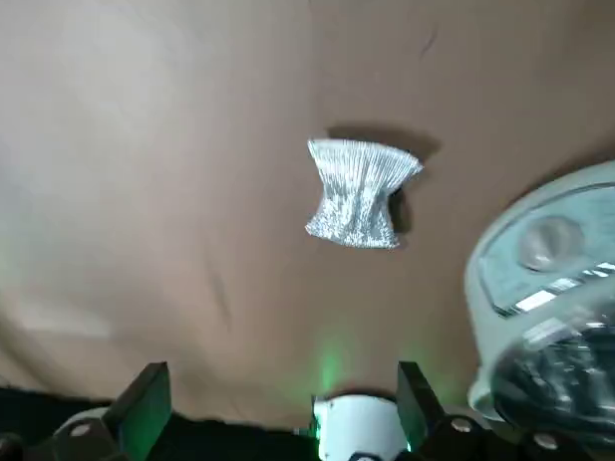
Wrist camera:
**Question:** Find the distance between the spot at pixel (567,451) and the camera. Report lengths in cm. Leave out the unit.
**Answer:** 8.8

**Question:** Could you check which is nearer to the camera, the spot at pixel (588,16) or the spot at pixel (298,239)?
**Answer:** spot at pixel (588,16)

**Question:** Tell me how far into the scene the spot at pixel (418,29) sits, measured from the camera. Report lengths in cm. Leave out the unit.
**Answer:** 25.6

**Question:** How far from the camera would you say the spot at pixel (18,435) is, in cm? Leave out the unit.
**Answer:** 81.0

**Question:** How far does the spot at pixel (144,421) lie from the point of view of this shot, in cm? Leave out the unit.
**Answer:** 11.7

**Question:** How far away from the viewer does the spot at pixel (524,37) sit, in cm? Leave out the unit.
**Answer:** 24.9

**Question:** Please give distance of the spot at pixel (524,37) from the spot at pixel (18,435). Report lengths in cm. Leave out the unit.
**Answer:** 109.0

